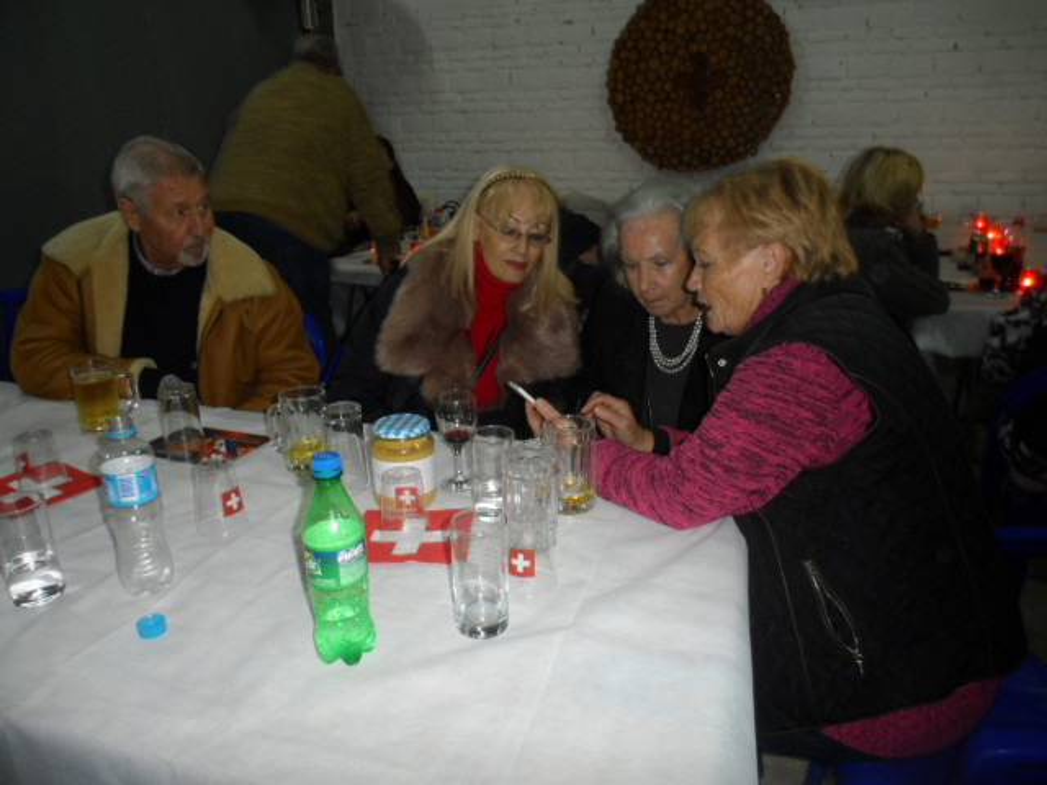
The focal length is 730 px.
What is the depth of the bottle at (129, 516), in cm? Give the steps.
Edges: (117, 415), (148, 594)
Real size ≈ 21.8 cm
Size in the image = √((148 − 117)² + (594 − 415)²) = 182 px
Distance = focal length × real size ÷ size in the image = 730 × 21.8 ÷ 182 = 87.4 cm
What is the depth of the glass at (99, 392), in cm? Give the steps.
Edges: (100, 358), (100, 435)
Real size ≈ 15.3 cm
Size in the image = 435 − 358 = 77 px
Distance = focal length × real size ÷ size in the image = 730 × 15.3 ÷ 77 = 145.1 cm
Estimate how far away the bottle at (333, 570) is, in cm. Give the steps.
Edges: (322, 450), (346, 665)
Real size ≈ 22.1 cm
Size in the image = √((346 − 322)² + (665 − 450)²) = 216 px
Distance = focal length × real size ÷ size in the image = 730 × 22.1 ÷ 216 = 74.7 cm
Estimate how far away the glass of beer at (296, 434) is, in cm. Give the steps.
Edges: (301, 386), (300, 472)
Real size ≈ 14.4 cm
Size in the image = √((301 − 300)² + (472 − 386)²) = 86 px
Distance = focal length × real size ÷ size in the image = 730 × 14.4 ÷ 86 = 122.2 cm
